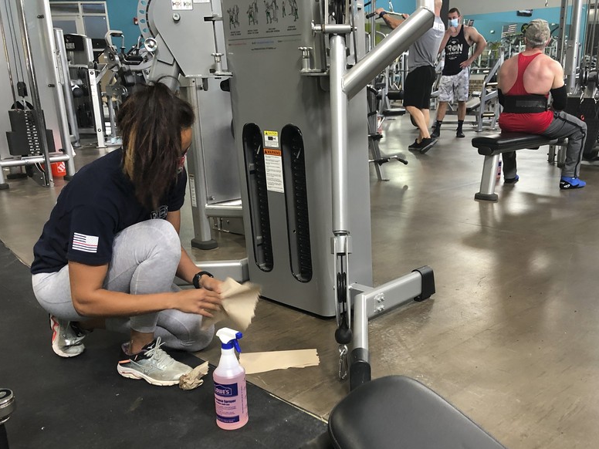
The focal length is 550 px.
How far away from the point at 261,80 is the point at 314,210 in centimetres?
53

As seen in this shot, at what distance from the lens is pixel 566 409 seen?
1.48m

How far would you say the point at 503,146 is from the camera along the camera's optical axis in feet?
12.7

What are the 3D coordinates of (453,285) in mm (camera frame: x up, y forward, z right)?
(-271, 2399, 680)

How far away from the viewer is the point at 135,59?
14.8ft

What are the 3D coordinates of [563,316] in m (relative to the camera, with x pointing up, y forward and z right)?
(-0.35, 2.06, 1.00)

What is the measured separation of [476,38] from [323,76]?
6.32 m

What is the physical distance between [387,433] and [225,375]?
2.58ft

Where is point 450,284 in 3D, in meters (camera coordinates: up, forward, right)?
(-0.27, 2.42, 0.67)

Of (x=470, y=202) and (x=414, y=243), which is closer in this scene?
(x=414, y=243)

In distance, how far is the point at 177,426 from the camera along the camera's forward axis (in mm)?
1472

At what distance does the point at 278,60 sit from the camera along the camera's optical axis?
1968 mm

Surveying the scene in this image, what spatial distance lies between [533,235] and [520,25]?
436 inches

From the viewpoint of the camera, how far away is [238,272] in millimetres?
2418

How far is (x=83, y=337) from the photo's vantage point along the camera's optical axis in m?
1.91

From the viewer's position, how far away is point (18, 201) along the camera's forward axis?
4.49m

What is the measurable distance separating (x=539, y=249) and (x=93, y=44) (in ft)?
32.9

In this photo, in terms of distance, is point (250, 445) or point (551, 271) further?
point (551, 271)

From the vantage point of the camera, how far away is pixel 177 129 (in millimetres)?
1461

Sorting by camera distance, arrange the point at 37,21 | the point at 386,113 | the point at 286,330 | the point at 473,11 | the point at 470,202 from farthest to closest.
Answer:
the point at 473,11 → the point at 37,21 → the point at 386,113 → the point at 470,202 → the point at 286,330

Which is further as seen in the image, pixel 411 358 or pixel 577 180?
pixel 577 180

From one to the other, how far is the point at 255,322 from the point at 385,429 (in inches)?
58.4

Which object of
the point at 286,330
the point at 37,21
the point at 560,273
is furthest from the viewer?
the point at 37,21
